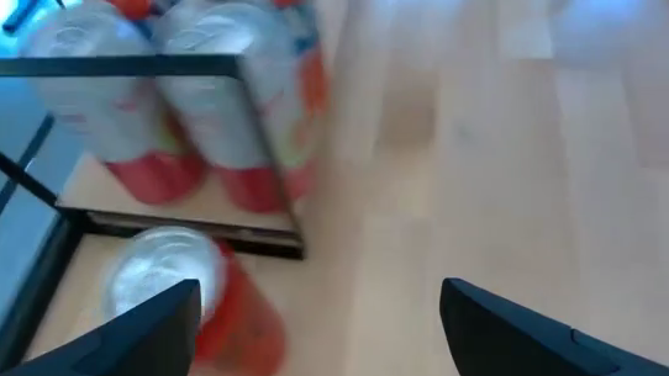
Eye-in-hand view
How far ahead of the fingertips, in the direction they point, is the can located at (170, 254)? About 6.4 centimeters, forward only.
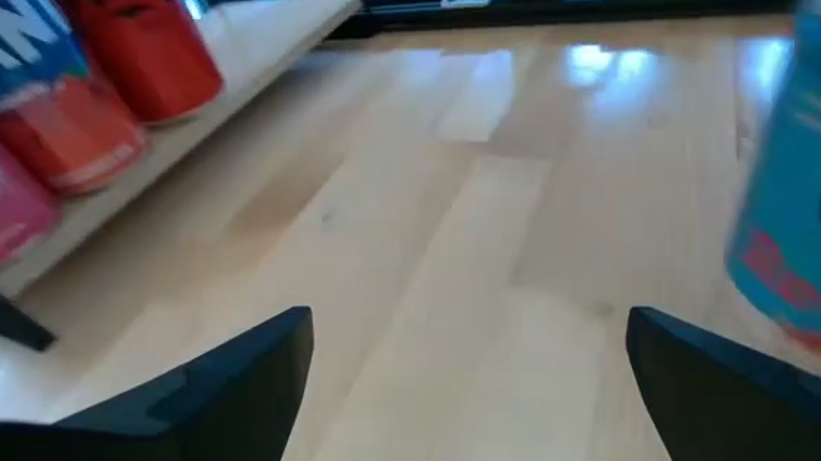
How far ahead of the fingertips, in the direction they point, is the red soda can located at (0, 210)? About 12.0 centimeters, forward only.
